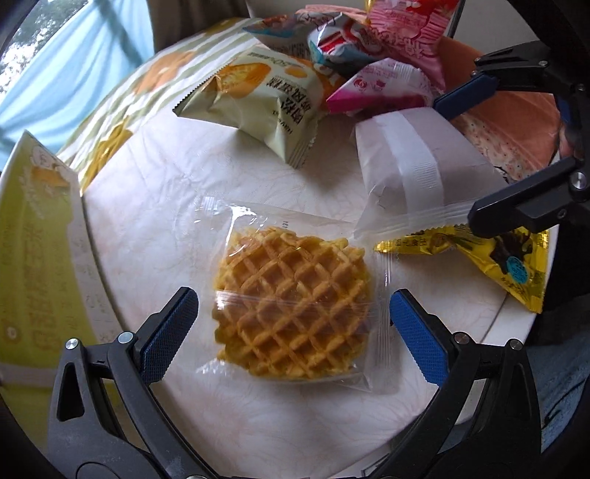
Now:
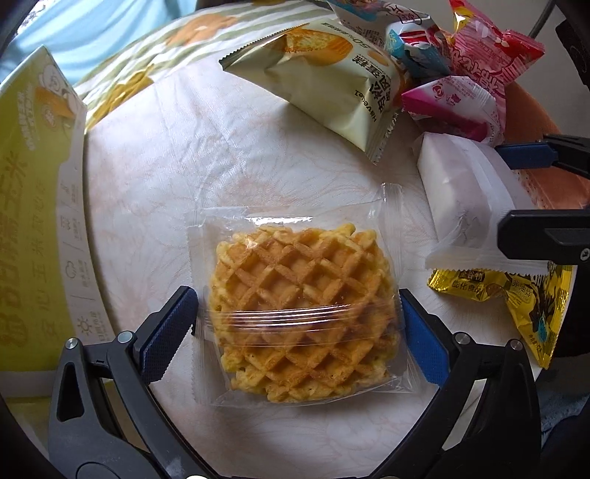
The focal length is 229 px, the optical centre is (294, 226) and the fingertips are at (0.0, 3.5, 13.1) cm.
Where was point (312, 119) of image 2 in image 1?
[255, 139]
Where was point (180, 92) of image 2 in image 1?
[148, 145]
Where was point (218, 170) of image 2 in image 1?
[185, 203]
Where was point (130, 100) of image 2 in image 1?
[114, 156]
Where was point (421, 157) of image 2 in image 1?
[357, 147]
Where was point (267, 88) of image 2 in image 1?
[217, 122]
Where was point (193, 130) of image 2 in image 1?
[162, 175]
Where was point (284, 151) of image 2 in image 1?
[231, 175]
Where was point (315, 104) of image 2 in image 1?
[252, 126]
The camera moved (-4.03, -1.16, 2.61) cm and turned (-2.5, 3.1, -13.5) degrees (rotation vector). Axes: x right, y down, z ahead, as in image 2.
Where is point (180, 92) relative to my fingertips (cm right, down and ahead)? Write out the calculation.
Match in image 1: (148, 145)
Lens distortion: too large to triangulate
Depth by eye ≈ 16.7 cm
Right of the camera ≈ -10.7 cm
Down from the camera ≈ -12.6 cm
Offset = (right, down, depth) − fingertips = (-10.7, -12.6, 16.7) − (0.0, 3.5, 13.1) = (-10.7, -16.1, 3.6) cm
Between the fingers? no
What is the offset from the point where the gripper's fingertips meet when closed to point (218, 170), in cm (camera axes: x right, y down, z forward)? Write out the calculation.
Match in image 1: (185, 203)
Lens distortion: too large to triangulate
Depth by eye ≈ 13.7 cm
Right of the camera ≈ -4.9 cm
Down from the camera ≈ -3.6 cm
Offset = (right, down, depth) − fingertips = (-4.9, -3.6, 13.7) − (0.0, 3.5, 13.1) = (-4.9, -7.1, 0.6) cm
Between the fingers? no
